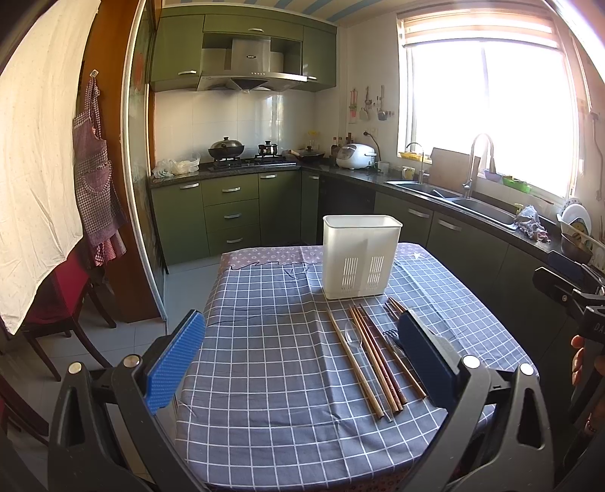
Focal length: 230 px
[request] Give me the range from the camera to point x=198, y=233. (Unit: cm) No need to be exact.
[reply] Approx. 177 centimeters.
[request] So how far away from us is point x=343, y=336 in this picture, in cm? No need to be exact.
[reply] Approx. 37 centimeters.
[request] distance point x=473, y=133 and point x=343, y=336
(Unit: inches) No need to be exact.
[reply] Approx. 64 inches.
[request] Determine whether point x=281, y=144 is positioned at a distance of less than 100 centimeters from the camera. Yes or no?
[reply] No.
